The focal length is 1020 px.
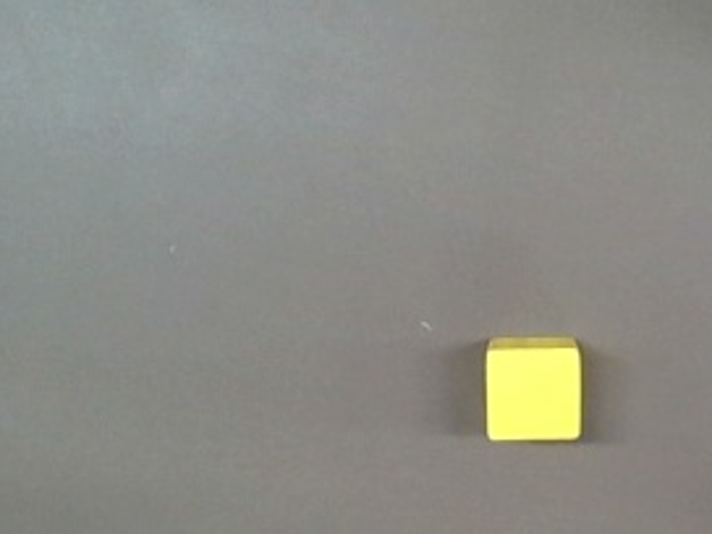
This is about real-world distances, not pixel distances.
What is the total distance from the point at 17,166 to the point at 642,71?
35.4 centimetres

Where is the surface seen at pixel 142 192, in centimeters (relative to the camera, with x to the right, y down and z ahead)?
(-11.6, -4.0, 60.7)

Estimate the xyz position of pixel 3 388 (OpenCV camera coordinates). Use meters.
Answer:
(-0.201, 0.073, 0.628)

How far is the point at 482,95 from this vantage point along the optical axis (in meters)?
0.57

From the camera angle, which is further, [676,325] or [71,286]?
[71,286]

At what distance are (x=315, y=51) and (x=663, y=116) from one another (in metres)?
0.20

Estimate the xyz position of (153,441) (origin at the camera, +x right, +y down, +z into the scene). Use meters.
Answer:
(-0.116, 0.103, 0.615)

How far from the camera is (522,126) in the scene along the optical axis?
0.57 m

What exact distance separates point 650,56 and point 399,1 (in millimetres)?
141

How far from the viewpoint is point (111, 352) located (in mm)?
616

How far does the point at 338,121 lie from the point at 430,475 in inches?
8.19

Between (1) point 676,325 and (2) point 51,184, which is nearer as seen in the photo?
(1) point 676,325

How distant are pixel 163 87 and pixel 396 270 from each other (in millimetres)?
163

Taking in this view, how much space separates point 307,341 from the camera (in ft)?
1.96

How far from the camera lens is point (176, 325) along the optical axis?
1.996 feet

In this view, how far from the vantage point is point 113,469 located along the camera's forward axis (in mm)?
620

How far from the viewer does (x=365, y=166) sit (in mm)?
584

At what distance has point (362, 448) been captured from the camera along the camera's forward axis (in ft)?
1.95

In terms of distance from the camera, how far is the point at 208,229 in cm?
60.2

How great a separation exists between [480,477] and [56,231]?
0.28 m
